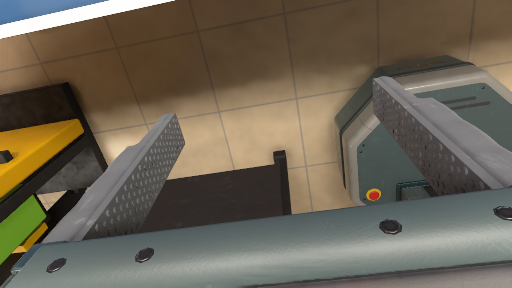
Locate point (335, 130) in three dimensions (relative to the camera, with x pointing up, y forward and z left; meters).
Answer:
(0.050, 1.156, -0.296)

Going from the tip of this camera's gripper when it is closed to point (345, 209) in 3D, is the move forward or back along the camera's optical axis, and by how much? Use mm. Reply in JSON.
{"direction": "back", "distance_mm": 130}

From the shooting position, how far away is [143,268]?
2.86 inches

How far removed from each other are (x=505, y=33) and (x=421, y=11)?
0.297 metres

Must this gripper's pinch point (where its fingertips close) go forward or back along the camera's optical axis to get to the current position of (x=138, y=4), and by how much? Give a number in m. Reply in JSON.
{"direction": "forward", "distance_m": 0.100}

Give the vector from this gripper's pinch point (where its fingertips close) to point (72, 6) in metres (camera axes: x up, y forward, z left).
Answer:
(0.118, 0.107, 0.197)

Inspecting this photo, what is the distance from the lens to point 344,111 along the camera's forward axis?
1101mm

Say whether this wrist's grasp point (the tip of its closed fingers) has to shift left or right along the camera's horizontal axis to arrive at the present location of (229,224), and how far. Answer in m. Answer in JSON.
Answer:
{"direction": "left", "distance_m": 0.018}

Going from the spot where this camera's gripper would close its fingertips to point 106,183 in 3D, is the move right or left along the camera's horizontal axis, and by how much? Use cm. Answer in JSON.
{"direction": "left", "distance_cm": 7.7}

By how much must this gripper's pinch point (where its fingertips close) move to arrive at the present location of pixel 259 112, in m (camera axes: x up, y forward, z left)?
(0.100, 0.986, -0.002)

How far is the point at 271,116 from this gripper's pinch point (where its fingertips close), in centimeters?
99.6

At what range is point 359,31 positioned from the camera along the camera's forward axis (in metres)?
1.045

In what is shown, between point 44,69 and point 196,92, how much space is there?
0.565 metres

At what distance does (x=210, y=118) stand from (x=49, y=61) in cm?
61.6

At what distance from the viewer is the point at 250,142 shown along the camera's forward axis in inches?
49.35

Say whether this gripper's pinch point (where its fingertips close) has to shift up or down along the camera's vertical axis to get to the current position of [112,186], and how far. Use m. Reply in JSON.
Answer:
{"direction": "down", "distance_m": 0.039}

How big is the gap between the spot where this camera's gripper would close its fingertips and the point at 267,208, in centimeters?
77.5

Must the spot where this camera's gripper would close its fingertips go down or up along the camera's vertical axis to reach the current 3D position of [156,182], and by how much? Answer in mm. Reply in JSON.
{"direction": "down", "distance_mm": 41}

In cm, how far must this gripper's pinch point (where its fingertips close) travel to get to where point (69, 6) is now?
25.6

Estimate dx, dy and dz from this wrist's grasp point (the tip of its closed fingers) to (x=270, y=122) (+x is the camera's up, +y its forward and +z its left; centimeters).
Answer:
(6.3, 100.3, -4.5)
